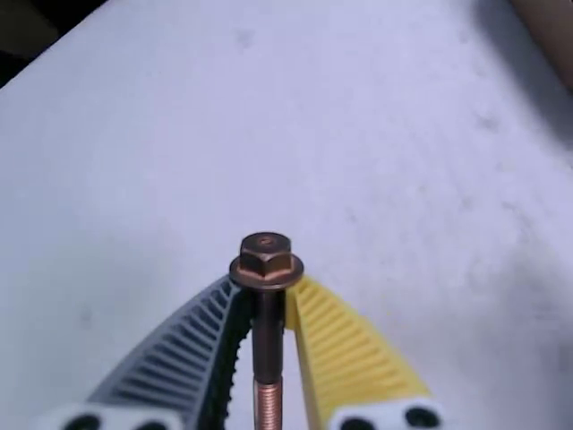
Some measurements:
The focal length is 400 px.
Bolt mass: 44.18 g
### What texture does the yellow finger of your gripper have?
Parallel ridges

### Measure how far the white table near (376, 134) and pixel (431, 25) are from each other. Tell me briefly.
approx 82 mm

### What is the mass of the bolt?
The bolt's mass is 44.18 g.

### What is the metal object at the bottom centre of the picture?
It is a bolt with a flanged hex head.

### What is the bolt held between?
Your two gripper fingers

